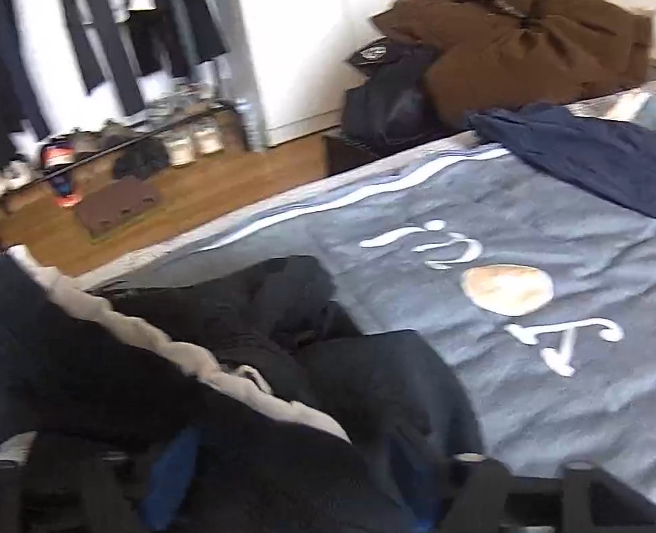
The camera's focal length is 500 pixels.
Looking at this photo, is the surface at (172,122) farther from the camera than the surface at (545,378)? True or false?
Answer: True
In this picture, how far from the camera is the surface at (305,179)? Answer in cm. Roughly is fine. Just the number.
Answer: 163
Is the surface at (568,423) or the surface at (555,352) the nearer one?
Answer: surface at (568,423)
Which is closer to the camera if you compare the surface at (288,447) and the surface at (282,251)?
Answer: surface at (288,447)
